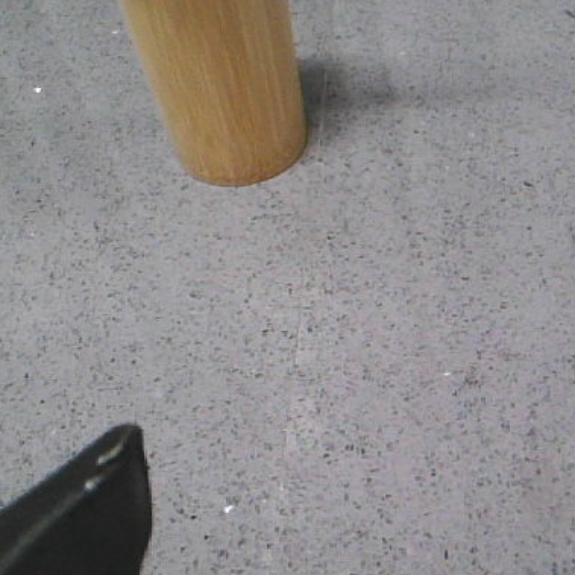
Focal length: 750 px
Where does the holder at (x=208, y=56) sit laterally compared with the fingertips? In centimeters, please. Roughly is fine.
Estimate: 9 centimeters left.
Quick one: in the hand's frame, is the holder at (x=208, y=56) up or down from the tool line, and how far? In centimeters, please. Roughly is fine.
The gripper should go 4 centimeters up.
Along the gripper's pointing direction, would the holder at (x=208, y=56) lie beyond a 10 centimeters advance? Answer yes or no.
yes
